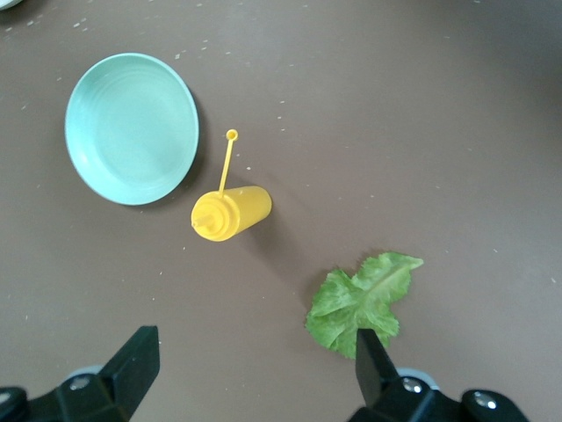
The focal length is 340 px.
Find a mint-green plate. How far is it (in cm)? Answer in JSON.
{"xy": [133, 128], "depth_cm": 47.2}
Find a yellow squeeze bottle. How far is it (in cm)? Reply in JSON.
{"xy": [230, 213], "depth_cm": 31.4}
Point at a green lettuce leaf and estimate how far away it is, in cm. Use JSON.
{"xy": [362, 300], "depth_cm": 43.3}
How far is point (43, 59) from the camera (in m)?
0.49
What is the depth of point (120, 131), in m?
0.48
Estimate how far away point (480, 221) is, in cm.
40.7
